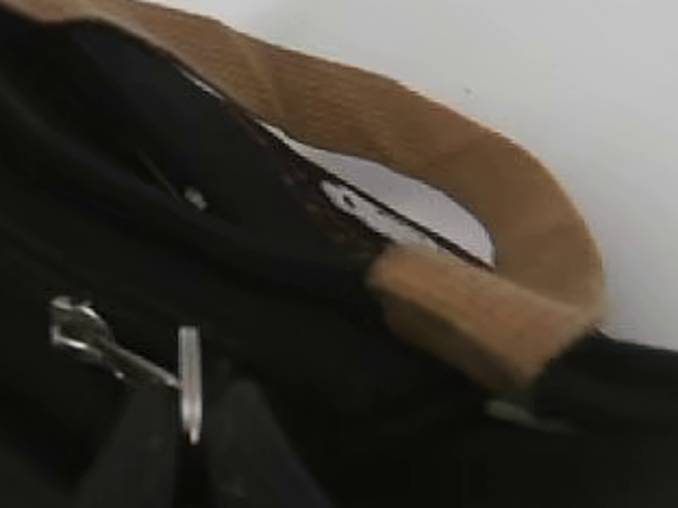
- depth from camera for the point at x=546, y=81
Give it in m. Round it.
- It's roughly 0.35 m from the lens.
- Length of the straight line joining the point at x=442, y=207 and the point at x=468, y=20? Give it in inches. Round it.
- It comes to 3 in.
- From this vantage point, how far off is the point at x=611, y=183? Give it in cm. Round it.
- 33 cm.
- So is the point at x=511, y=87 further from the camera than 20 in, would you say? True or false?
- False.
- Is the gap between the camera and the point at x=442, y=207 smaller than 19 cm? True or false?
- False.
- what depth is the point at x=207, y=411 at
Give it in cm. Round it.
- Roughly 11 cm from the viewpoint.
